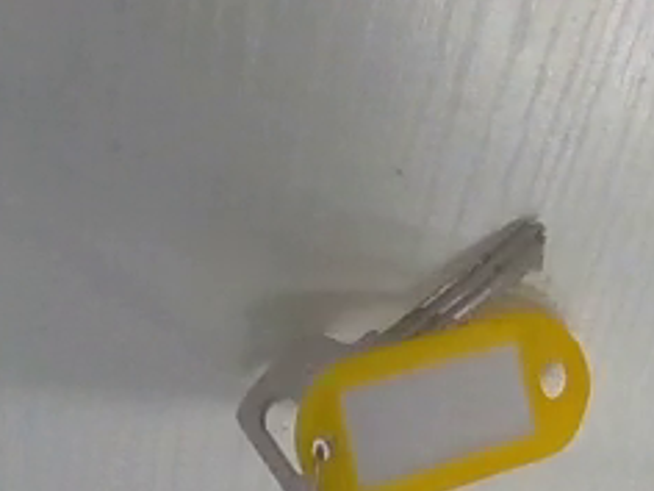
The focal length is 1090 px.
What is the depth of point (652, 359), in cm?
17.0
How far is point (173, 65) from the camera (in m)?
0.146
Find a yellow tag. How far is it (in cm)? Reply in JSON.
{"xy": [408, 420], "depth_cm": 15.5}
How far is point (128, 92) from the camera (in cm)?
14.7
